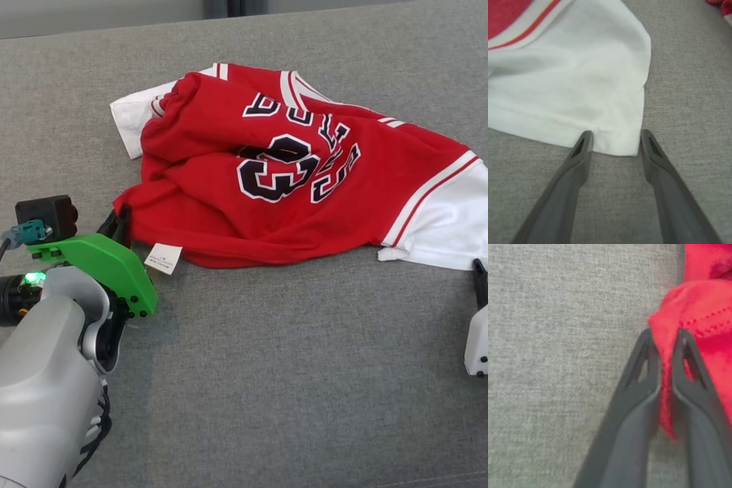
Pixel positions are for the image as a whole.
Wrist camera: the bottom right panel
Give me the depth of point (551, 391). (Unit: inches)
roughly 4.6 inches

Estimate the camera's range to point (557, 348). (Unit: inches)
roughly 4.8 inches

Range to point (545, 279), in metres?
roughly 0.131 metres

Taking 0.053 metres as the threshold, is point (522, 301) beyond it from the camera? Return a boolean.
true

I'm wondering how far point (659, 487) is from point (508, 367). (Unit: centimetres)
roughly 6.2 centimetres

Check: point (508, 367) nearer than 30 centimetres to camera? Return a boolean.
true

